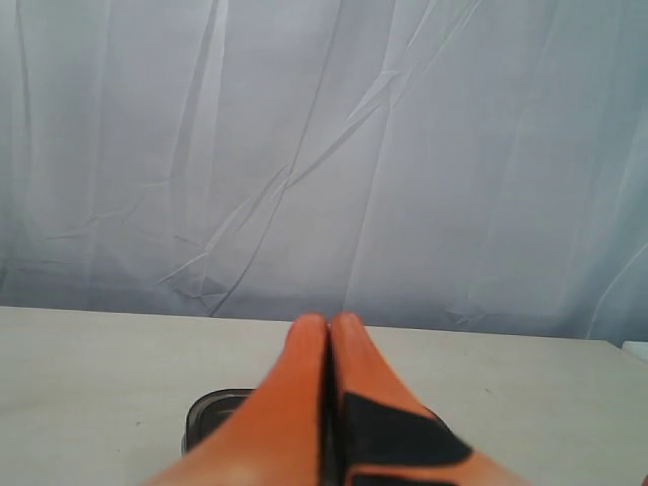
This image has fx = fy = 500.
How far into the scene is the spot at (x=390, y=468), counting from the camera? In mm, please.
61
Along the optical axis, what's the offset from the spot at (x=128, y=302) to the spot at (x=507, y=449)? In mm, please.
-172
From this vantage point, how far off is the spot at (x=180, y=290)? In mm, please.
778
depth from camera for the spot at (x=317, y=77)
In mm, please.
739
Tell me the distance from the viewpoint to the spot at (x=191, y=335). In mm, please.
676
